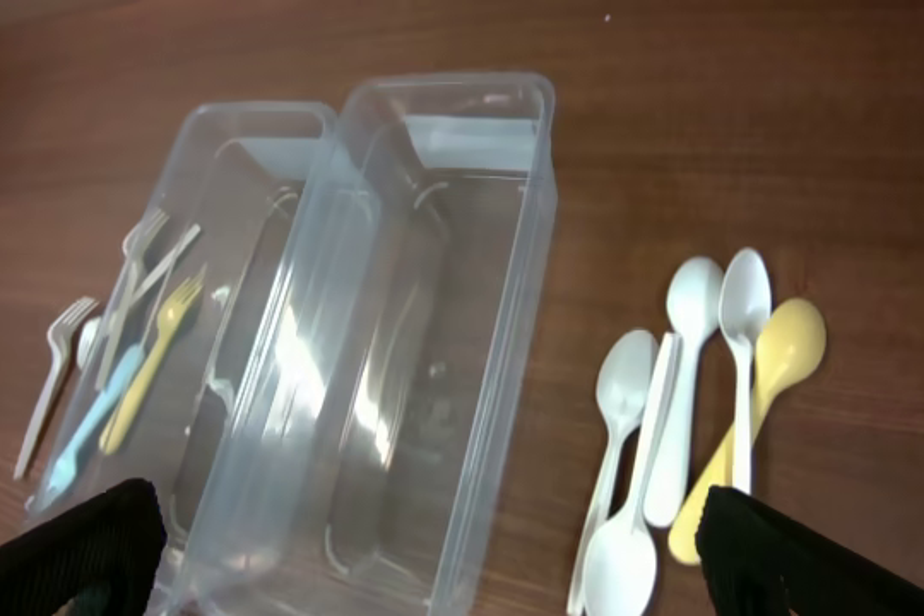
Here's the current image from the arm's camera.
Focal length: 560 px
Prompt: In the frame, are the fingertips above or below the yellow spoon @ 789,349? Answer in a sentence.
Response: In the frame, the fingertips are below the yellow spoon @ 789,349.

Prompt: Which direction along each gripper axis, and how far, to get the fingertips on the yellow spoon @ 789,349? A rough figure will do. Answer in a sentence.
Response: The TCP reaches the yellow spoon @ 789,349 after a tool-frame translation of 19 cm right, 7 cm down and 19 cm forward.

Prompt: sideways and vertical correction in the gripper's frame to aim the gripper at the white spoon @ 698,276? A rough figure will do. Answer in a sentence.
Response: In the gripper's own frame, pointing the fingers straight at the white spoon @ 698,276 calls for a shift of 16 cm right and 5 cm down.

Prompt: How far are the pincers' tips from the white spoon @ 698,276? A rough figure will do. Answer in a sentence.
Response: The white spoon @ 698,276 is located 28 cm from the end effector's fingertips.

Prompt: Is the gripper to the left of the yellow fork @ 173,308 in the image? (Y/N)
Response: N.

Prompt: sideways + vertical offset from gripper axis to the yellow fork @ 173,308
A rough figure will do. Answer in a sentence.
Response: Aligning the claw with the yellow fork @ 173,308 in the end effector's frame takes 21 cm left and 12 cm down.

